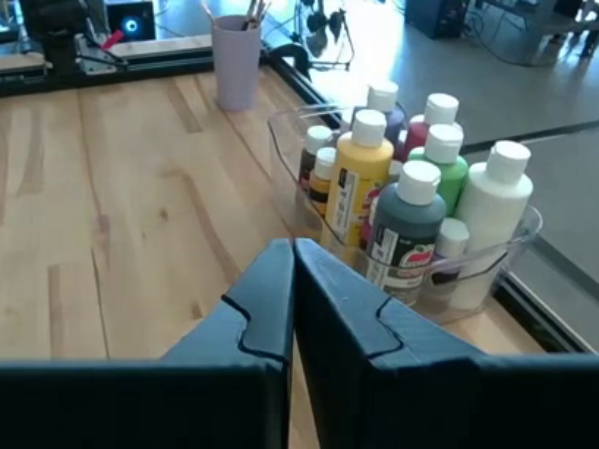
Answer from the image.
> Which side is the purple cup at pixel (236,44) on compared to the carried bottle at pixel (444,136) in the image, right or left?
left
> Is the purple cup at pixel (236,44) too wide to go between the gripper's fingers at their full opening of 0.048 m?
yes
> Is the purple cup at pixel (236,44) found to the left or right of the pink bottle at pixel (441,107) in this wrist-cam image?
left
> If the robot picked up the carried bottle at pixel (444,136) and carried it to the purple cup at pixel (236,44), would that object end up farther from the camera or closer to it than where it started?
farther
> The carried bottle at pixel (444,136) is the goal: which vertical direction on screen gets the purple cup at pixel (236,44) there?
down
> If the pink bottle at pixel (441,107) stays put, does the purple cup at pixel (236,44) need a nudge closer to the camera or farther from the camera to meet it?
closer
